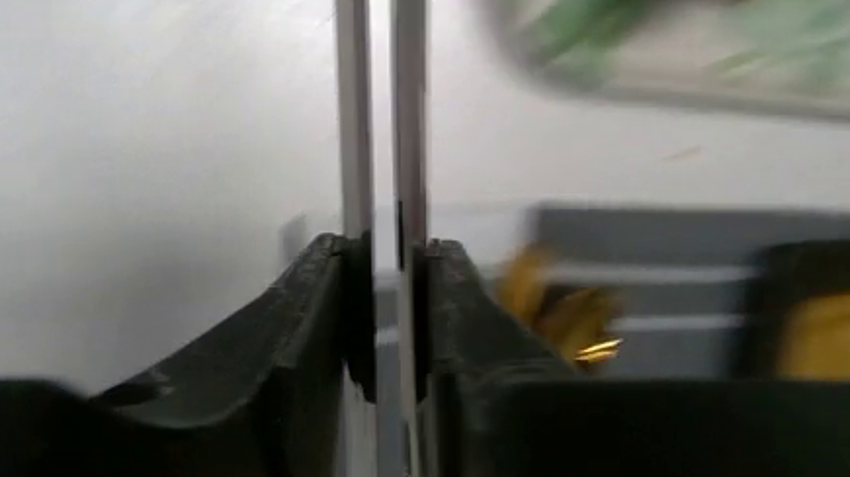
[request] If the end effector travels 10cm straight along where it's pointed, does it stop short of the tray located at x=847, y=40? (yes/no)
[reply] yes
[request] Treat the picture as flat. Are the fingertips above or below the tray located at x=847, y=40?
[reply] below
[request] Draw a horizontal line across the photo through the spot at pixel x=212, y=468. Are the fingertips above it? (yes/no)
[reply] yes
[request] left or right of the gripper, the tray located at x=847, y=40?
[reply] right
